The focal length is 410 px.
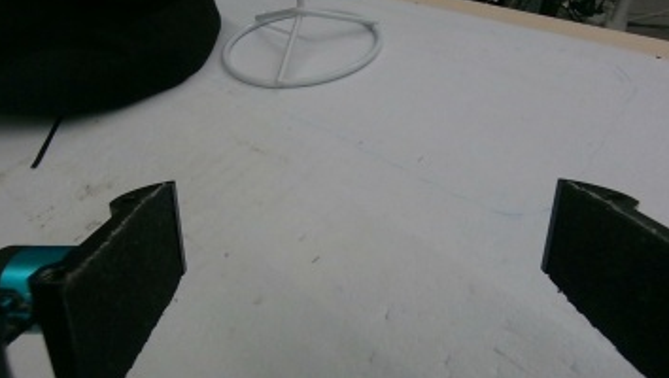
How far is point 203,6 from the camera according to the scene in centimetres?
34.0

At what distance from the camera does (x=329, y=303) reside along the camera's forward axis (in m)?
0.176

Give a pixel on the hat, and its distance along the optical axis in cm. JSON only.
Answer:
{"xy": [80, 33], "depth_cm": 28.2}

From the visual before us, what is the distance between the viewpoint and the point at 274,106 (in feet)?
0.941

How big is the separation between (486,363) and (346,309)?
0.056 meters

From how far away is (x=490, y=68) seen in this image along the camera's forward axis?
0.300 metres

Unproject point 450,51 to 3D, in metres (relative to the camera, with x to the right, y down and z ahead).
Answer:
(0.091, -0.107, 0.323)

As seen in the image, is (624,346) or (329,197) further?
(329,197)

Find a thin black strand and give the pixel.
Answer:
[44, 144]

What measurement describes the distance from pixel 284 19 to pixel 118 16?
154 millimetres

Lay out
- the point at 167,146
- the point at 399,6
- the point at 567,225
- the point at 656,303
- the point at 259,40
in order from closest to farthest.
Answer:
the point at 656,303, the point at 567,225, the point at 167,146, the point at 259,40, the point at 399,6

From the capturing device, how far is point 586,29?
0.344 m

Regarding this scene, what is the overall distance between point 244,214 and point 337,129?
3.37 inches

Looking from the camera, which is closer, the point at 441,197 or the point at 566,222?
the point at 566,222

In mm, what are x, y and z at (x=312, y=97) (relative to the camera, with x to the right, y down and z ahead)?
(-16, -65, 292)

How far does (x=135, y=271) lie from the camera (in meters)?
0.072

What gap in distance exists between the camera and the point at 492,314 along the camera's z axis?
0.167m

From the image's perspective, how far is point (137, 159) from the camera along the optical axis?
25.7 centimetres
